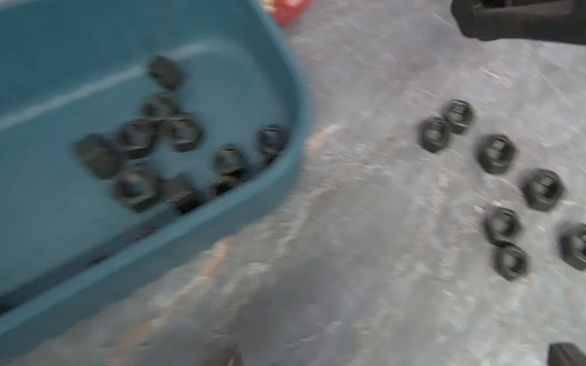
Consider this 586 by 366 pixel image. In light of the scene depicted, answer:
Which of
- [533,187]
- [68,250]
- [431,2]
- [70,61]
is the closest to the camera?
[533,187]

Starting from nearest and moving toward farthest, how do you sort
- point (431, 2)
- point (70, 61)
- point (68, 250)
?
point (68, 250)
point (70, 61)
point (431, 2)

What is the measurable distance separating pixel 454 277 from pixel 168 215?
177 mm

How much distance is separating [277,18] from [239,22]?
0.041 metres

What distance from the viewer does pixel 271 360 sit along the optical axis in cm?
21.9

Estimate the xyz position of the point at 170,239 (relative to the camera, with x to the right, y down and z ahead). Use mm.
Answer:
(-49, 22, 183)

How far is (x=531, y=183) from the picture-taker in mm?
218

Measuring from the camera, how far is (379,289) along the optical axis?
8.78 inches

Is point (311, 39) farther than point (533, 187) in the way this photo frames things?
Yes

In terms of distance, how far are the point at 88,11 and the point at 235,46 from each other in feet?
0.279

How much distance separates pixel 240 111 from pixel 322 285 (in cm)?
12.6

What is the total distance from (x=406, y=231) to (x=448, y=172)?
50mm

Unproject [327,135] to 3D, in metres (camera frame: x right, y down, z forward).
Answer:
(0.026, -0.031, 0.265)

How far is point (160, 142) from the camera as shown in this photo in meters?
0.275

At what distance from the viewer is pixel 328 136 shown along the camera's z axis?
0.264 meters

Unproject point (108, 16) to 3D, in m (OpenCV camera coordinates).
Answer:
(-0.110, -0.099, 0.264)

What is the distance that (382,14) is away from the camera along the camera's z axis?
0.985 ft

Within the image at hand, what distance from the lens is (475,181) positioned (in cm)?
23.7

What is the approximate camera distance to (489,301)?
21.0cm

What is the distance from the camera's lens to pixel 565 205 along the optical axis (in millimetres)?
221

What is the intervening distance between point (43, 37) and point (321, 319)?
0.226 meters

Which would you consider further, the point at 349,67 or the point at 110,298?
the point at 349,67

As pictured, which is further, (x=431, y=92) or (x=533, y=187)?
(x=431, y=92)
